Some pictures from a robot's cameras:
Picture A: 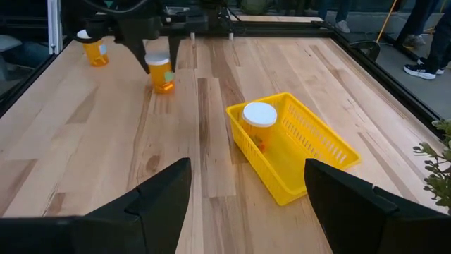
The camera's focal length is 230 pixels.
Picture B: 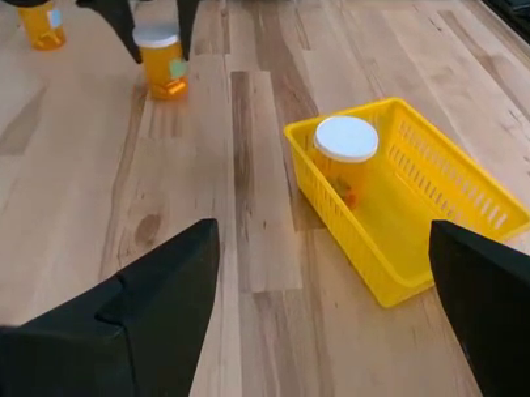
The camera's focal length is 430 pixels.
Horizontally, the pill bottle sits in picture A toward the left.
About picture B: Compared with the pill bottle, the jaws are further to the right in the image.
